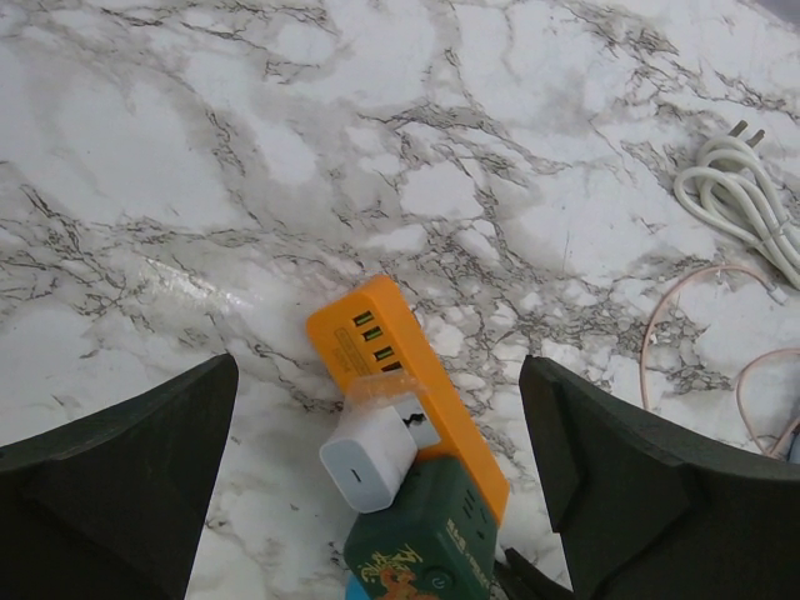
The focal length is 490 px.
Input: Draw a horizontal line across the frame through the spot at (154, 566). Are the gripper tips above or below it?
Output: Above.
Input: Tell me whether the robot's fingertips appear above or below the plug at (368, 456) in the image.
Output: Above.
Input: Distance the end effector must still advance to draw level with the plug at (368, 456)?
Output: Approximately 0.8 cm.
